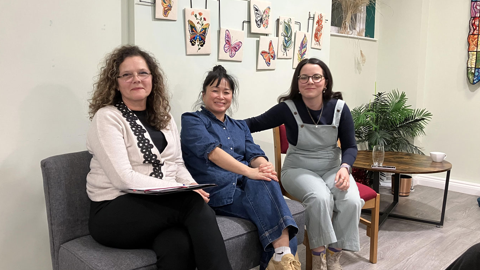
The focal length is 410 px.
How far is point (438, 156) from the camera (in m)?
3.225
